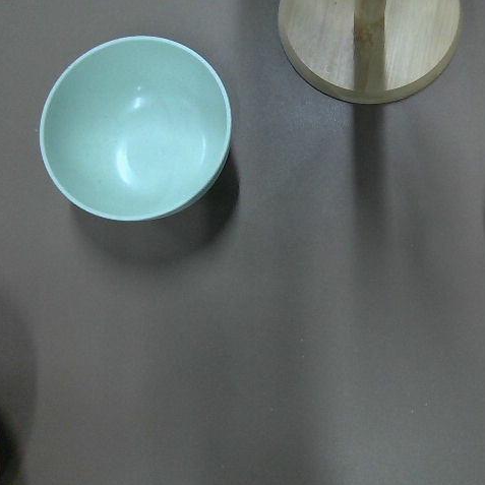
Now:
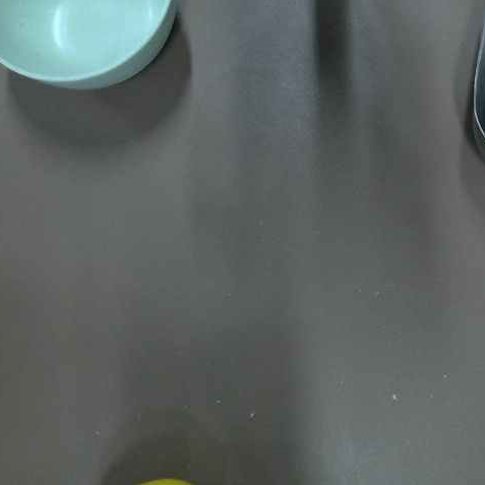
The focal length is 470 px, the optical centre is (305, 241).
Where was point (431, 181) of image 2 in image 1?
[462, 304]
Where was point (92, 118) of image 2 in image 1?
[147, 237]
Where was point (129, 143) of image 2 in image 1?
[181, 262]
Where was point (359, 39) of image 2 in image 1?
[394, 167]
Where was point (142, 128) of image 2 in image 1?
[193, 248]
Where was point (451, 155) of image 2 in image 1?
[482, 278]
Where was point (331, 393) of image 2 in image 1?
out of view
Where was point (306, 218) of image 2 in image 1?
[344, 336]
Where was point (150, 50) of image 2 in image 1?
[206, 187]
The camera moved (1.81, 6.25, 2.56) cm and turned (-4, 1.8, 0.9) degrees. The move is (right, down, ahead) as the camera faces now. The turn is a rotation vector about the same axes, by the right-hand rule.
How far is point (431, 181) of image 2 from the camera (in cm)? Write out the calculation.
Match in image 1: (462, 304)
Lens distortion: small
With the camera's turn undone = (462, 304) rotated by (4, -1.8, -0.9) degrees = (445, 268)
Disparity in y = 268 - 181 = 87 px
Pixels from centre = 268 - 241 = 27 px
Depth = (focal length * move down - pixels from centre * move ahead) / disparity = (470 * 6.25 - 27 * 2.56) / 87 = (2937.5 - 69.12) / 87 = 2868.38 / 87 = 33.0 cm
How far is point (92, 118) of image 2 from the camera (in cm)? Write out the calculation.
Match in image 1: (147, 237)
Lens distortion: small
With the camera's turn undone = (147, 237) rotated by (4, -1.8, -0.9) degrees = (130, 207)
Disparity in y = 207 - 118 = 89 px
Pixels from centre = 207 - 241 = -34 px
Depth = (focal length * move down - pixels from centre * move ahead) / disparity = (470 * 6.25 - (-34) * 2.56) / 89 = (2937.5 - (-87.04)) / 89 = 3024.54 / 89 = 34.0 cm
